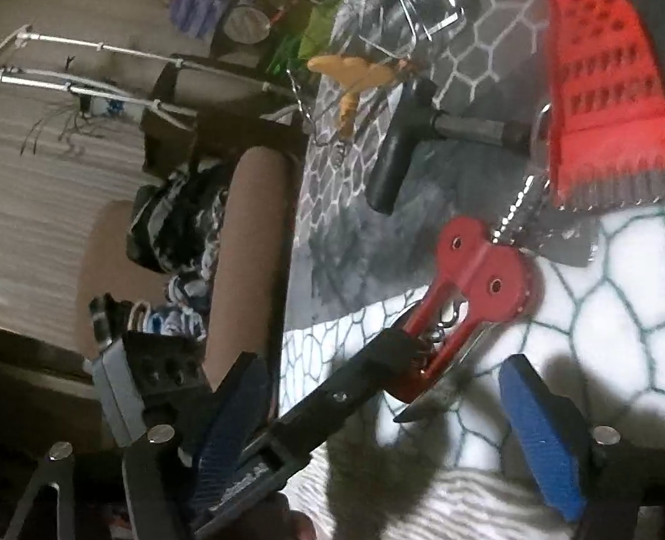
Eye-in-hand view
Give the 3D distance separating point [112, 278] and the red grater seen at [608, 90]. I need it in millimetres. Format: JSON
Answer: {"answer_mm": 1462}
